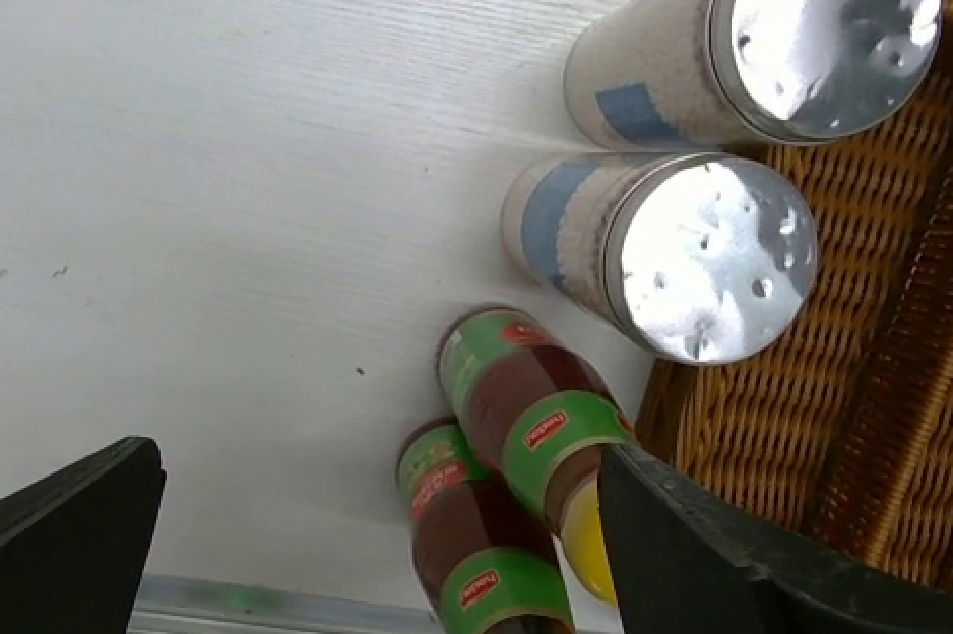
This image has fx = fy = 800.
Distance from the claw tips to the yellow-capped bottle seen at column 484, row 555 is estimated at 5 in.
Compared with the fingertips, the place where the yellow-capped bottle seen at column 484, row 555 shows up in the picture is lower.
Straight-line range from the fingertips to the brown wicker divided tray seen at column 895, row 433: 12 in.
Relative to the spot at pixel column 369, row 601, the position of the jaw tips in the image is higher.
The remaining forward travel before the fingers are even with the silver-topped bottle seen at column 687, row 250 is 3 in.
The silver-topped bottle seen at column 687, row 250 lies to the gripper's right.
